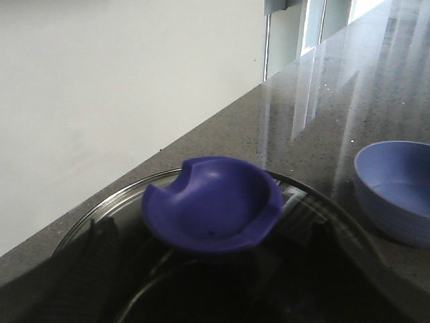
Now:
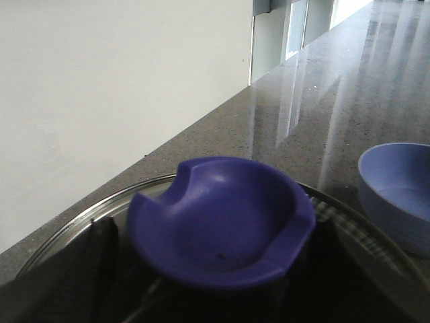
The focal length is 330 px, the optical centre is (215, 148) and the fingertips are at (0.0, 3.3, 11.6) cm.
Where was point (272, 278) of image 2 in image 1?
[244, 247]
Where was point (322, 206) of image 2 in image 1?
[310, 200]
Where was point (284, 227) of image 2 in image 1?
[259, 213]
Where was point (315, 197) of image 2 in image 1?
[304, 191]
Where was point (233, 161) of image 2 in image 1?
[226, 160]
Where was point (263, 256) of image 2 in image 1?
[240, 233]
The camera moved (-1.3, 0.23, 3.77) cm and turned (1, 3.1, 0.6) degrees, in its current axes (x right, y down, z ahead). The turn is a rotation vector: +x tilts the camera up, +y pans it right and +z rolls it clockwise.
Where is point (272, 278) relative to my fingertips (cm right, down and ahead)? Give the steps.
Match in image 1: (244, 247)
Lens distortion: small
Corrected for the turn = (244, 247) rotated by (-1, -3.1, -0.6) degrees = (227, 253)
Parallax in x = 227 - 272 = -45 px
Pixels from centre = 227 - 215 = 12 px
Depth = (focal length × move right - pixels from centre × move ahead) / parallax = (330 × (-1.3) - 12 × 3.77) / (-45) = (-429 - 45.24) / (-45) = -474.24 / (-45) = 10.5 cm
Right of the camera = (x - centre x) × depth / focal length = (272 - 215) × 10.5 / 330 = 1.8 cm
Down from the camera = (y - centre y) × depth / focal length = (278 - 148) × 10.5 / 330 = 4.1 cm
From the fingertips = (right, down, depth) - fingertips = (1.8, 4.1, 10.5) - (0.0, 3.3, 11.6) = (1.8, 0.8, -1.1) cm
Between the fingers? yes
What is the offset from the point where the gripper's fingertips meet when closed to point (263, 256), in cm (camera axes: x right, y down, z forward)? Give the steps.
Match in image 1: (240, 233)
Lens distortion: small
Corrected for the turn = (240, 233) rotated by (-1, -3.1, -0.6) degrees = (223, 239)
Parallax in x = 223 - 263 = -40 px
Pixels from centre = 223 - 215 = 8 px
Depth = (focal length × move right - pixels from centre × move ahead) / parallax = (330 × (-1.3) - 8 × 3.77) / (-40) = (-429 - 30.16) / (-40) = -459.16 / (-40) = 11.5 cm
Right of the camera = (x - centre x) × depth / focal length = (263 - 215) × 11.5 / 330 = 1.7 cm
Down from the camera = (y - centre y) × depth / focal length = (256 - 148) × 11.5 / 330 = 3.8 cm
From the fingertips = (right, down, depth) - fingertips = (1.7, 3.8, 11.5) - (0.0, 3.3, 11.6) = (1.7, 0.5, -0.1) cm
Between the fingers? yes
